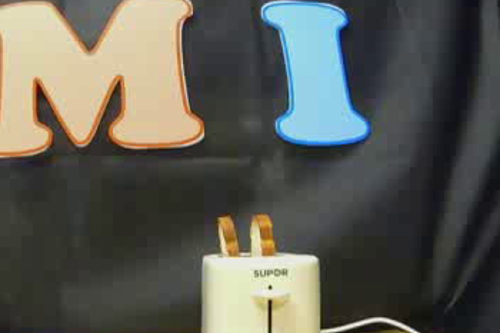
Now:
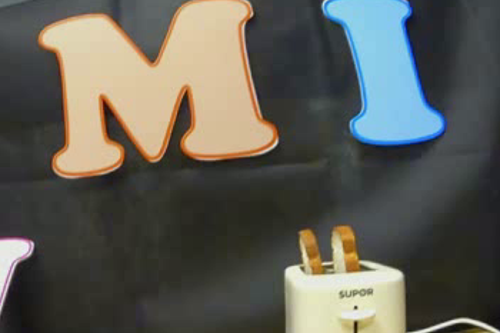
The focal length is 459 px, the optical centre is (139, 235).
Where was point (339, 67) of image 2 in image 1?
[270, 69]
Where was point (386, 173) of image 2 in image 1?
[309, 173]
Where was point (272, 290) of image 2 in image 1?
[189, 279]
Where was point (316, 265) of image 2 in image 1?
[233, 250]
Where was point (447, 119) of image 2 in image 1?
[373, 124]
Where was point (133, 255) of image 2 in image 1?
[52, 238]
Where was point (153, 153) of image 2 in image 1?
[81, 138]
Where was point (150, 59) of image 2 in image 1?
[88, 48]
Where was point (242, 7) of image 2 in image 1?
[183, 6]
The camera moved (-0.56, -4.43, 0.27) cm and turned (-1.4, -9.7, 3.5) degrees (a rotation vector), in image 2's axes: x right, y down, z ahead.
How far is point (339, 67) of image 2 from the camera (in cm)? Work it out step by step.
Match in image 1: (270, 69)
Lens distortion: too large to triangulate
Depth ~ 69.6 cm
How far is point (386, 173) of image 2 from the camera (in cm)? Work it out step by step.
Match in image 1: (309, 173)
Lens distortion: too large to triangulate
Depth ~ 66.6 cm
